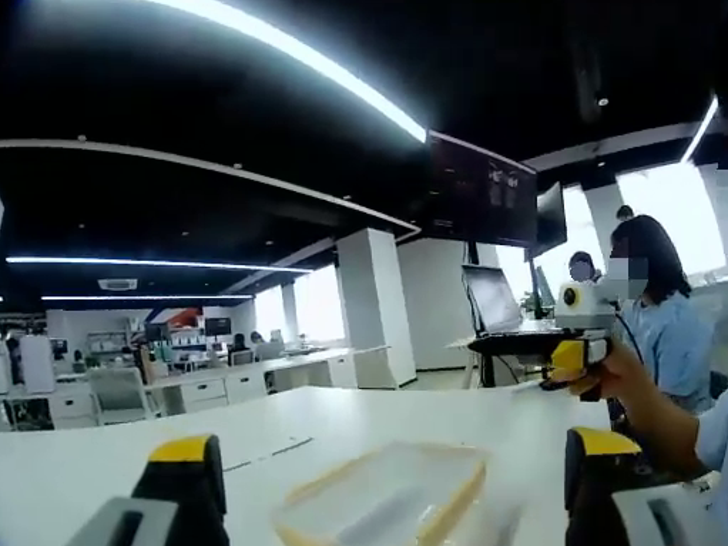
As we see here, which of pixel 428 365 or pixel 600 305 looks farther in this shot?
pixel 428 365

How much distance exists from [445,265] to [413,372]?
6.085ft

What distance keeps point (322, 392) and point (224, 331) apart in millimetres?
4576

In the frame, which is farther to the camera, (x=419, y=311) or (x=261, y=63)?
(x=419, y=311)

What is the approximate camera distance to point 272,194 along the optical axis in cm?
357.0

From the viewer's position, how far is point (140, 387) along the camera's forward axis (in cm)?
149.4

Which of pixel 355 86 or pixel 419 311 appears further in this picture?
pixel 419 311

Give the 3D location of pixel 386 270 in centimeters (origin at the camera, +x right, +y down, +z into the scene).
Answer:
(36.1, -4.7, 477.6)

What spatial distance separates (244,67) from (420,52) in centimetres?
139.5

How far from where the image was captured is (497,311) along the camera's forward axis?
0.995m

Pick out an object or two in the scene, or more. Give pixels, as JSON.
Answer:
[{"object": "clear box", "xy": [382, 506]}, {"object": "white table", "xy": [97, 449]}]

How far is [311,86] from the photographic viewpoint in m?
2.183

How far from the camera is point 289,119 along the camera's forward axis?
251.1cm

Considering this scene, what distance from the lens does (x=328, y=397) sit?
1.026 meters

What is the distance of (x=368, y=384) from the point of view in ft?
13.723

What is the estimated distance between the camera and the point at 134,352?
1.839m

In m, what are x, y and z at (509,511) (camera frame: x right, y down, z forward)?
(0.150, 0.251, 0.216)

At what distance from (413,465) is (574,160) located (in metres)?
4.578
